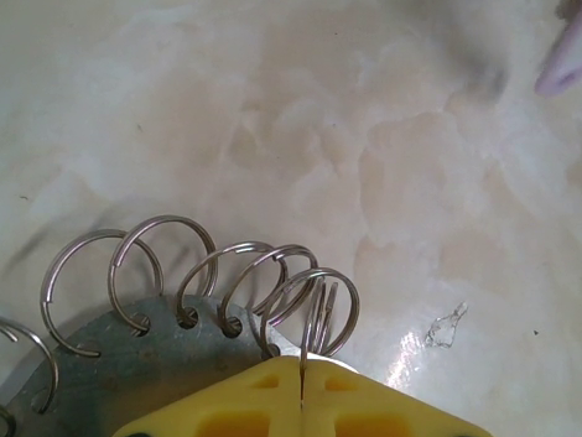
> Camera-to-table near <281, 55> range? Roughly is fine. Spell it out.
Five inches
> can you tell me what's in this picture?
a grey metal plate with several metal rings looped through holes along its edge, lying on a shiny marbled surface next to a gripper.
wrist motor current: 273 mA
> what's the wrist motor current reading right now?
the wrist motor current is 273 mA.
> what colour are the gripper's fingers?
yellow
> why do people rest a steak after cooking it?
resting lets the juices settle so less runs out when you cut it.
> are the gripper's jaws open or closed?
they look closed, with the two sides pressed together.
